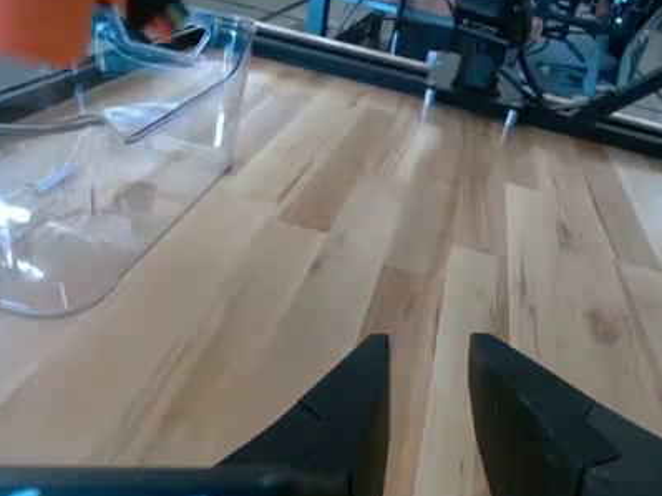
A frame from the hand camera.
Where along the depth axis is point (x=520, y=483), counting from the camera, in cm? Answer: It's 7.3 cm away.
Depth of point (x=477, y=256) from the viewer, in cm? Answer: 39.3 cm, roughly.
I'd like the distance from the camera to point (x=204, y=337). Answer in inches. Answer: Somewhere near 11.4 in.
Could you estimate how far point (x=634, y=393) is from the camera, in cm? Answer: The camera is 29.0 cm from point (x=634, y=393).
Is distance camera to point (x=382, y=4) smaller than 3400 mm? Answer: yes
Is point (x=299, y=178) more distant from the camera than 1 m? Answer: no
